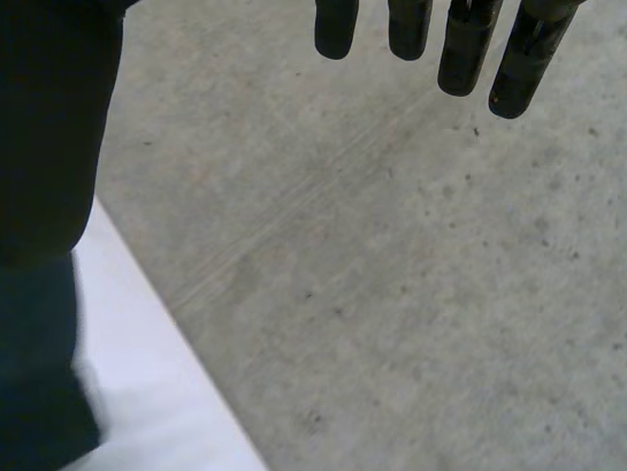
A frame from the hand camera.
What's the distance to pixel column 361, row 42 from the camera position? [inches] The depth is 22.7 in.
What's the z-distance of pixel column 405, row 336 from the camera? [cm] The depth is 50.2 cm.
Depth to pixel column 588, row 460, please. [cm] Roughly 44.2 cm from the viewpoint.
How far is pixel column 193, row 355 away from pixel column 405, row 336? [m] It's about 0.251 m.
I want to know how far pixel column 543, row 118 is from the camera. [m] Its depth is about 0.507 m.
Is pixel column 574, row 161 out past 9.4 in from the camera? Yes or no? Yes.
